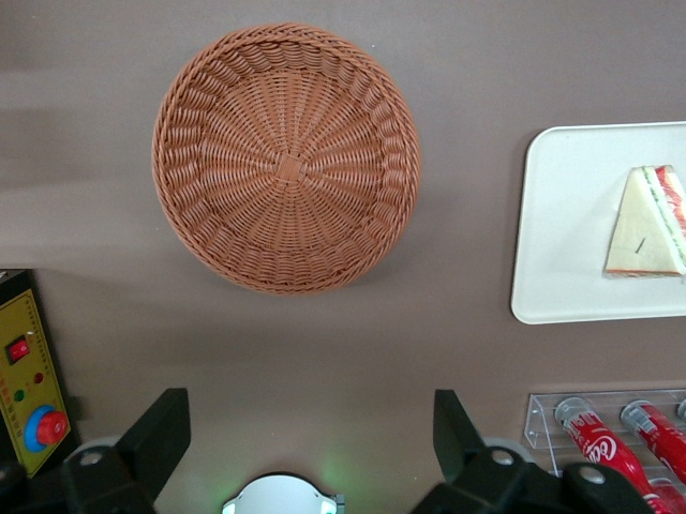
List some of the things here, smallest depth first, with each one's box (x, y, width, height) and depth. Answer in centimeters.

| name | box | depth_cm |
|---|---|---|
| sandwich | [605, 166, 81, 110] | 49.2 |
| brown wicker basket | [152, 24, 268, 270] | 49.5 |
| white rectangular tray | [511, 122, 175, 202] | 52.4 |
| yellow control box | [0, 270, 76, 208] | 54.8 |
| red soda bottle | [554, 397, 118, 117] | 56.2 |
| red soda bottle | [621, 400, 65, 83] | 62.8 |
| clear plastic bin | [523, 389, 163, 106] | 66.5 |

